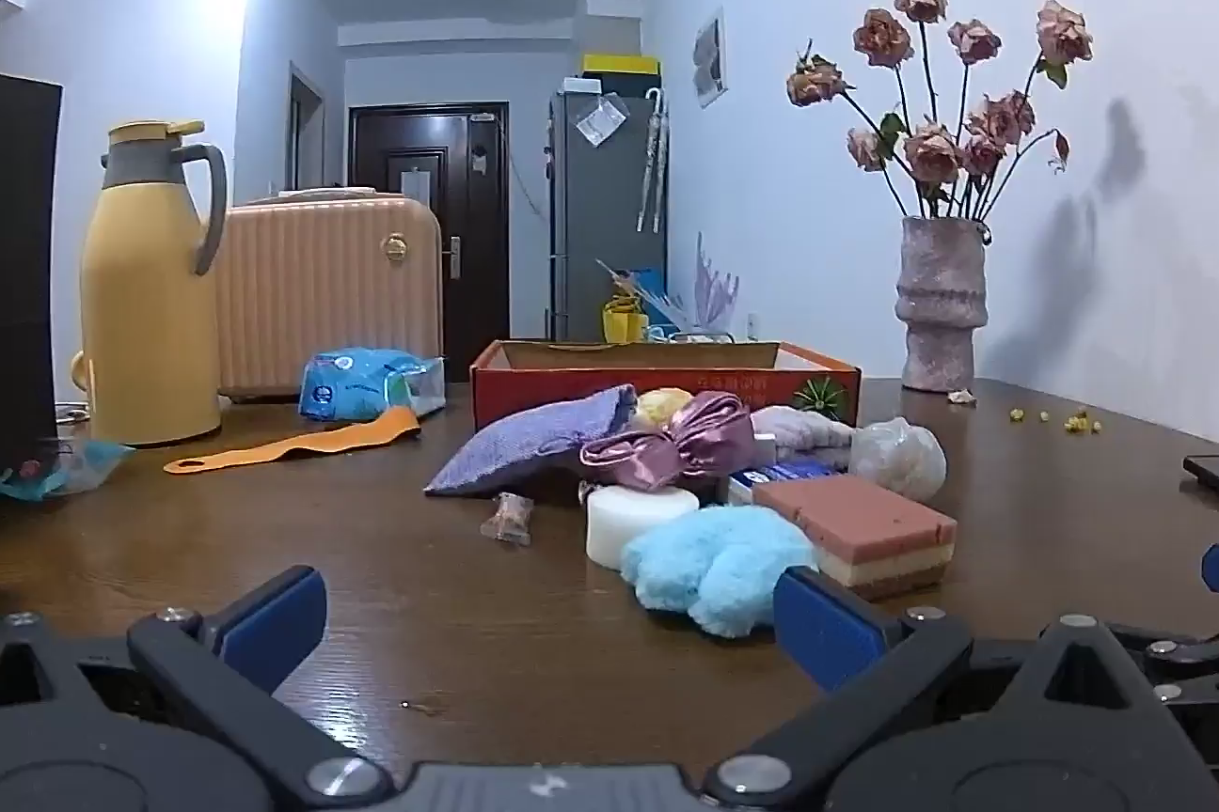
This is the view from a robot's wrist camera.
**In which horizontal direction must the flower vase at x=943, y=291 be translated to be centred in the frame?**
left

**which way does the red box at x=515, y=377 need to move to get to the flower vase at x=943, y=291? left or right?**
right

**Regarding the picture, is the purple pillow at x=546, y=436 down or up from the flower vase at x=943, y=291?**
down

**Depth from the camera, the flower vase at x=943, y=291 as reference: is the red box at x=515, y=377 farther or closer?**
closer

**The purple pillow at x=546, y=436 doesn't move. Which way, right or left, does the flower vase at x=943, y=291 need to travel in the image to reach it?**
left

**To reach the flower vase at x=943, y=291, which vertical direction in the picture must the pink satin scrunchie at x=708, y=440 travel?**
up

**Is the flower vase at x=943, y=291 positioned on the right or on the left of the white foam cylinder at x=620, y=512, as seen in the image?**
right

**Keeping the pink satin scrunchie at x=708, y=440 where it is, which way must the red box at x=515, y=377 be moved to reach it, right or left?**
right

